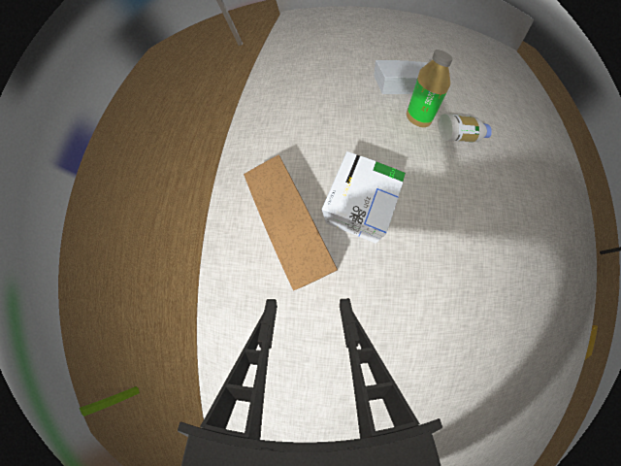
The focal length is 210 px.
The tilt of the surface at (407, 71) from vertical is 90 deg.
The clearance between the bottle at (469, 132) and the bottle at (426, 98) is 10 millimeters.
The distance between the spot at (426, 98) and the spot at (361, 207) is 231 millimeters.
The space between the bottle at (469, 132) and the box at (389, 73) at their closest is 88 millimeters.
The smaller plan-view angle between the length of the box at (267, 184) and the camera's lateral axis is 64 deg.
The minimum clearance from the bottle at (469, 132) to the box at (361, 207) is 157 millimeters.
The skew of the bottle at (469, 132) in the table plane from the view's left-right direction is 5 deg.
